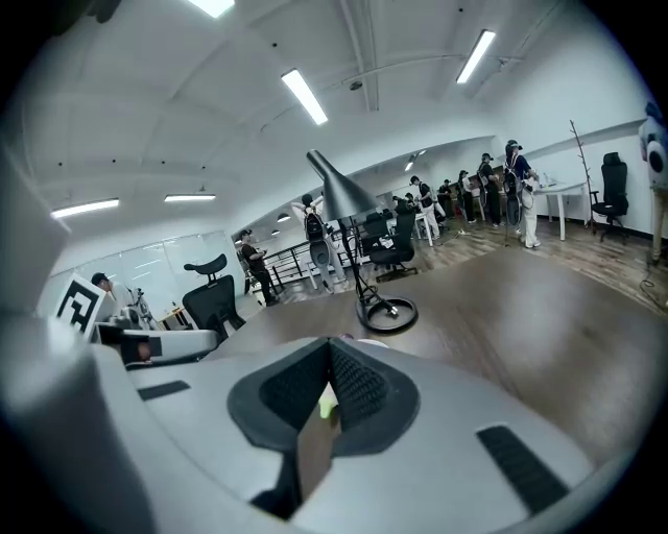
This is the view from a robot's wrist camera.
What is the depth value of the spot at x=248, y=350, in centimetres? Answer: 45.5 centimetres
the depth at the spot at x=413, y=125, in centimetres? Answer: 265.7 centimetres
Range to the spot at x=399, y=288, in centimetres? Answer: 52.5 centimetres
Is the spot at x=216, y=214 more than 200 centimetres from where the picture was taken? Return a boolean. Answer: true
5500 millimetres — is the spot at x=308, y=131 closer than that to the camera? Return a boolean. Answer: true
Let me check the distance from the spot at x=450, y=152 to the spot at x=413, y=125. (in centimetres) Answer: 187.7 centimetres
